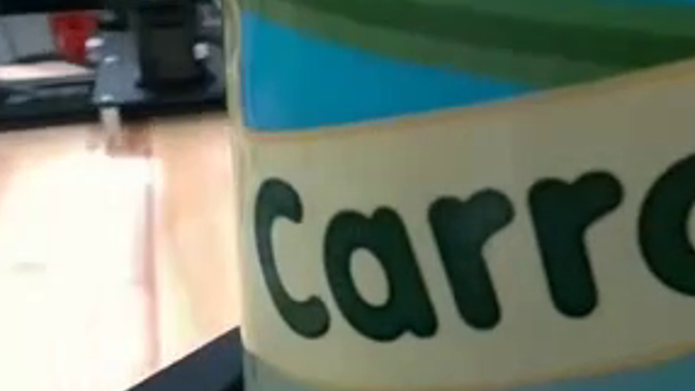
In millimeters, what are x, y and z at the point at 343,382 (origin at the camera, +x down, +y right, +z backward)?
(15, 0, -64)

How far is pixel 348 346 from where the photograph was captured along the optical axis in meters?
0.06

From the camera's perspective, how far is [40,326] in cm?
42.2

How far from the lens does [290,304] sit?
67mm

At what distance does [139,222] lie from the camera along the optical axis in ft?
1.71

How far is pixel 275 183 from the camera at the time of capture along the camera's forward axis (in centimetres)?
6.4

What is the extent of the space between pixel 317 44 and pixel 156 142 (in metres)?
0.60

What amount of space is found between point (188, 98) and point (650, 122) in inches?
25.46

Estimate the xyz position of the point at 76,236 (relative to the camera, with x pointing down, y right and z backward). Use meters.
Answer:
(0.025, -0.161, -0.508)

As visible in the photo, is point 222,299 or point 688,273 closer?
point 688,273

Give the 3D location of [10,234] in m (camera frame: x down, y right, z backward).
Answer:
(0.024, -0.202, -0.516)

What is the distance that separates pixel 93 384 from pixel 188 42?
0.36m

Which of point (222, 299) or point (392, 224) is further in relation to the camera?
point (222, 299)

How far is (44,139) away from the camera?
654 mm

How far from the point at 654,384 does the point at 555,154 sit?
0.02m

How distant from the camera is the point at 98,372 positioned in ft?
1.27

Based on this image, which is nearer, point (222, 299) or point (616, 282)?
point (616, 282)

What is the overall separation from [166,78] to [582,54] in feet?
2.18

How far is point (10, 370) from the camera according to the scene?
39.3 centimetres

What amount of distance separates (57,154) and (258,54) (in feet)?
1.97

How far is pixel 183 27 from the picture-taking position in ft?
2.20
